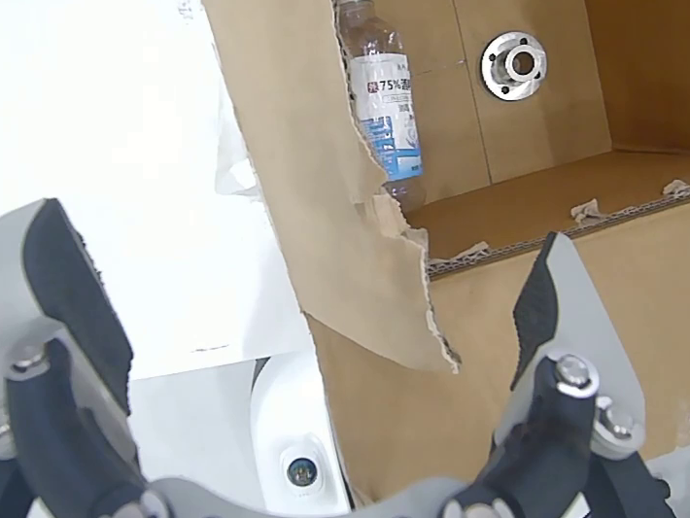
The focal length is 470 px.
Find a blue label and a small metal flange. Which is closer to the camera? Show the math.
Blue label: pixel (383, 104), depth ≈ 33.5 cm
Small metal flange: pixel (512, 62), depth ≈ 38.6 cm
Depths: 33.5 < 38.6
Answer: blue label
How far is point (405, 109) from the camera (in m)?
0.342
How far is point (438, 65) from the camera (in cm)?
39.2
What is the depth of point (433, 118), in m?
0.399
